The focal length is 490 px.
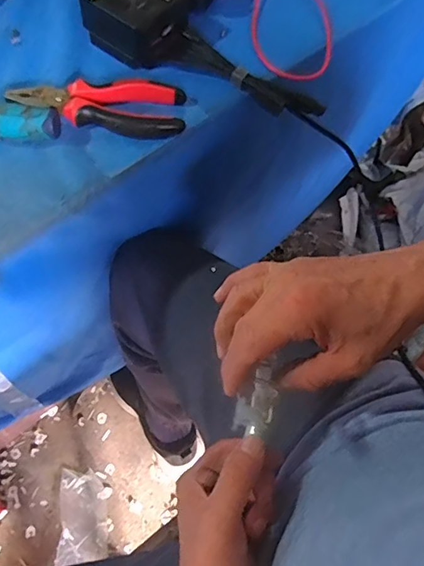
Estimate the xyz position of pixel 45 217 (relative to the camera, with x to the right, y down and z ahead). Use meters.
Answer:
(-0.138, -0.054, 0.403)

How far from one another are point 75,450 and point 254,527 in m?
0.668

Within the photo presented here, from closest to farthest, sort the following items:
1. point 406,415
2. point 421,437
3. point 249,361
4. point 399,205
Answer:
point 249,361
point 421,437
point 406,415
point 399,205

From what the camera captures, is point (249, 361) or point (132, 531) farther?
point (132, 531)

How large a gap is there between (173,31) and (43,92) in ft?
0.455

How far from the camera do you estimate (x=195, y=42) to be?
0.474 m

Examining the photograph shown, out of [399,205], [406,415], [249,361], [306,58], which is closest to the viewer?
[249,361]

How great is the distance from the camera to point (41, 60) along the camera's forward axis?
48.3 cm

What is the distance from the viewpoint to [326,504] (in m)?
0.314

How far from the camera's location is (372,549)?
27.3cm

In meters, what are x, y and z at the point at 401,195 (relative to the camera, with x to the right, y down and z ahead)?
(0.389, -0.179, 1.003)

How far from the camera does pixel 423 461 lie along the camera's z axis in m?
0.308

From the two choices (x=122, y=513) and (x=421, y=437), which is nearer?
(x=421, y=437)

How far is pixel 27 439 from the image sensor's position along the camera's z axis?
92.5 centimetres

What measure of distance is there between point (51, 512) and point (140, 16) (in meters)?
0.816

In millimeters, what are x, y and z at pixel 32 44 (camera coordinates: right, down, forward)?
(-181, -241, 494)

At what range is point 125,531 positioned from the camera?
86.7cm

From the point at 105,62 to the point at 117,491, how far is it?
28.70 inches

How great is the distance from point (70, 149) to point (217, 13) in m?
0.233

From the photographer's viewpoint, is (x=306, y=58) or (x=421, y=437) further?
(x=306, y=58)

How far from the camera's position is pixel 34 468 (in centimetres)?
90.4

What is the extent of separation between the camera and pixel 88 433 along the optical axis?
938 mm

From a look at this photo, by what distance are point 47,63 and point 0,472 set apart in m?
0.733
